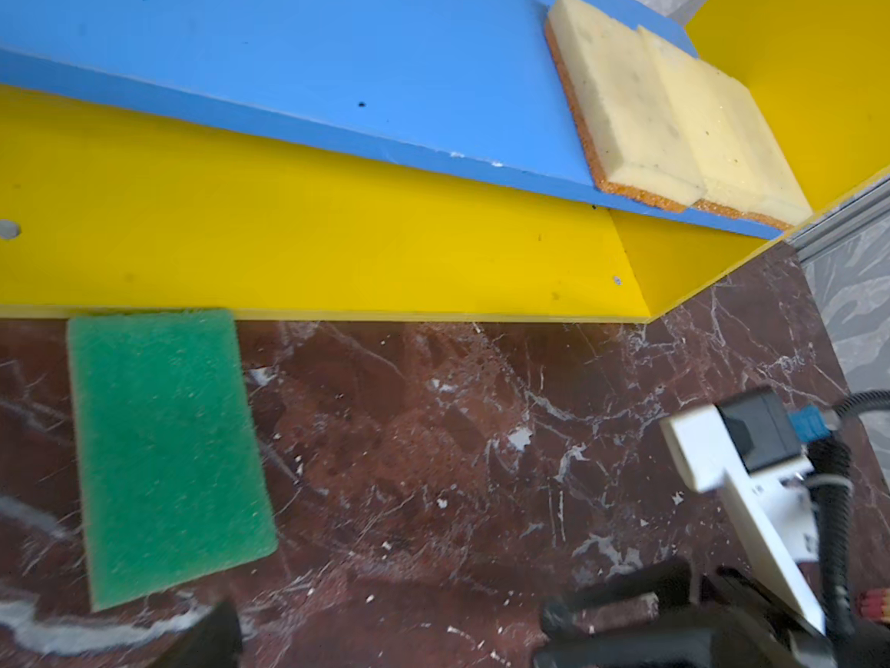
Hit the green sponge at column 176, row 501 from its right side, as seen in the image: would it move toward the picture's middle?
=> no
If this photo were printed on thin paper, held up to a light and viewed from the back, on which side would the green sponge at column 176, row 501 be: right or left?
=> right
